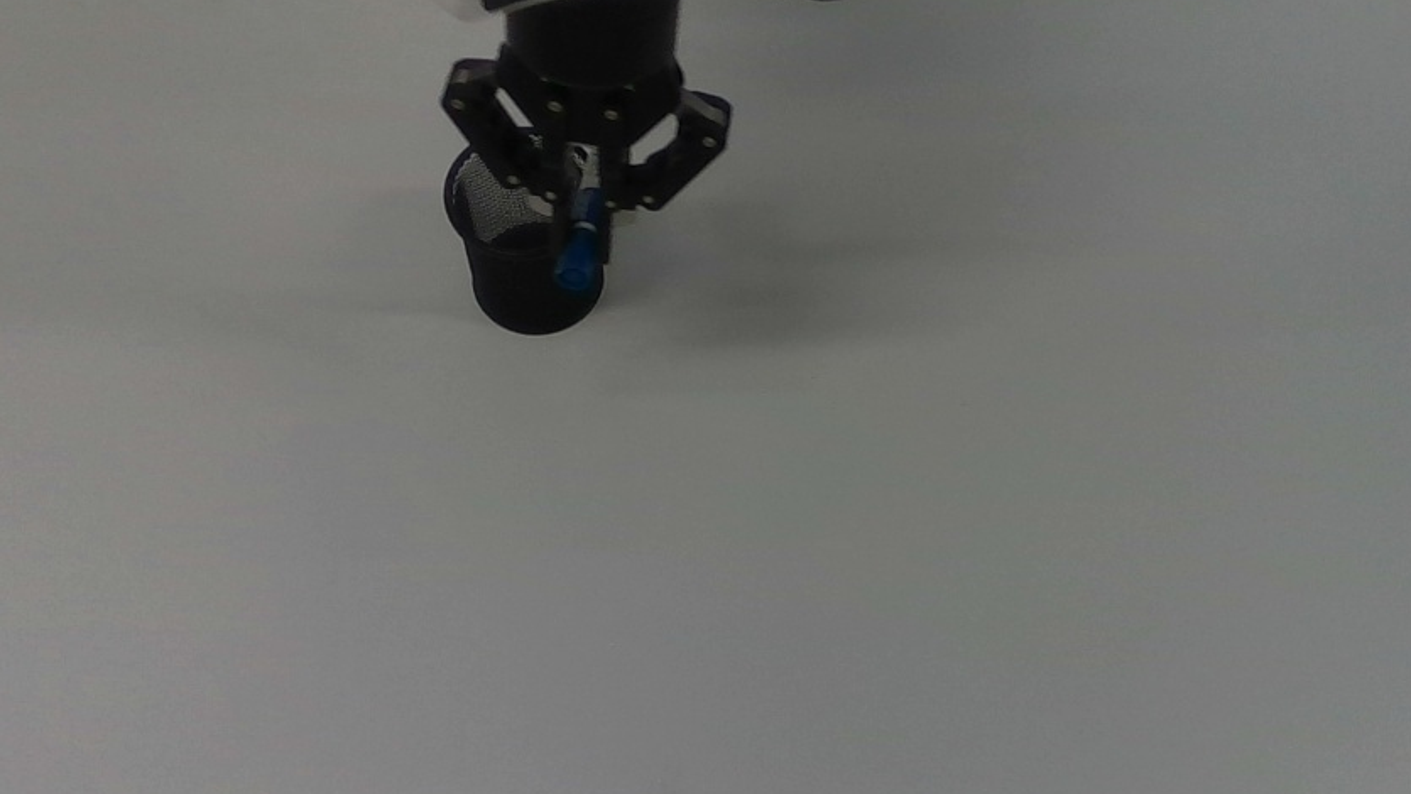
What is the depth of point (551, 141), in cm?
68.4
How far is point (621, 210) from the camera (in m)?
0.719
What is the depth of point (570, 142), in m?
0.691
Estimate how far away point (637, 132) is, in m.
0.682
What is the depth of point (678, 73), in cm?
67.5
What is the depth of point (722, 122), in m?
0.684
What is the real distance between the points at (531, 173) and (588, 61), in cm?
10.2
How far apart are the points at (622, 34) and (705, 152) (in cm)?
8.5
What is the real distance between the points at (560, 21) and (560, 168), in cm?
9.7
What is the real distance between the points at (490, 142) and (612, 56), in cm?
9.8
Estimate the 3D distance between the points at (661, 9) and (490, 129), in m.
0.114
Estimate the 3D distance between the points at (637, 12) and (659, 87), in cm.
5.5
